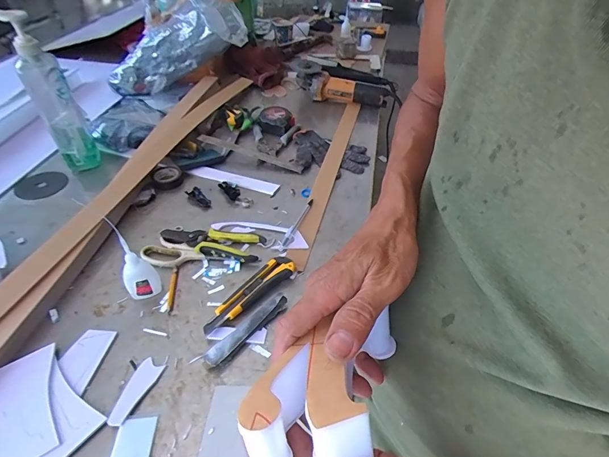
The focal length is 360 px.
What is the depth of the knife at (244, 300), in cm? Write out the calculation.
Edges: (203, 327), (292, 261)
Physical size across the view ≈ 16.8 cm
Size in the image = sqrt((292 - 203)^2 + (327 - 261)^2) = 111 px
Distance = focal length * physical size / size in the image = 360 * 16.8 / 111 = 54.5 cm
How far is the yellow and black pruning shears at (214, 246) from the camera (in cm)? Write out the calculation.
Edges: (159, 234), (265, 243)
Physical size across the view ≈ 18.1 cm
Size in the image = sqrt((265 - 159)^2 + (243 - 234)^2) = 106 px
Distance = focal length * physical size / size in the image = 360 * 18.1 / 106 = 61.5 cm
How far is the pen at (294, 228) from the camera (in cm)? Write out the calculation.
Edges: (312, 198), (279, 251)
Physical size across the view ≈ 11.5 cm
Size in the image = sqrt((312 - 279)^2 + (251 - 198)^2) = 62 px
Distance = focal length * physical size / size in the image = 360 * 11.5 / 62 = 66.8 cm
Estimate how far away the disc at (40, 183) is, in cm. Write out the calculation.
Edges: (14, 192), (68, 179)
Physical size across the view ≈ 11.3 cm
Size in the image = sqrt((68 - 14)^2 + (192 - 179)^2) = 56 px
Distance = focal length * physical size / size in the image = 360 * 11.3 / 56 = 72.6 cm
